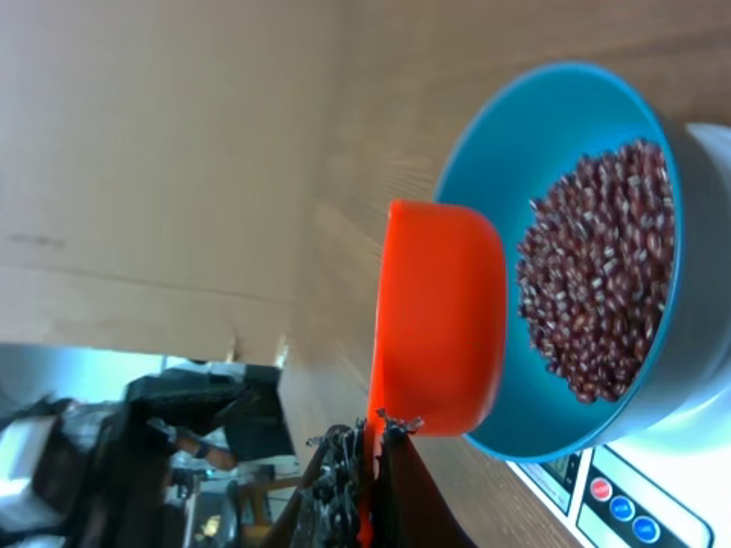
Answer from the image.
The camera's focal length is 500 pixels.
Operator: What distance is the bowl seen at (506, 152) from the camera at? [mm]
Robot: About 261 mm from the camera.
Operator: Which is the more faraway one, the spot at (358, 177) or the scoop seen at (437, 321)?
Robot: The spot at (358, 177), it's more distant.
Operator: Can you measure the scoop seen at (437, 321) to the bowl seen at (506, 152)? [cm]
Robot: About 17.7 cm, straight-line.
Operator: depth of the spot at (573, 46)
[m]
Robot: That's 0.343 m.
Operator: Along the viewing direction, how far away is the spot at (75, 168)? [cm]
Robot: Depth: 85.9 cm.
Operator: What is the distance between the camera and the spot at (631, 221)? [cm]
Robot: That's 21.1 cm.
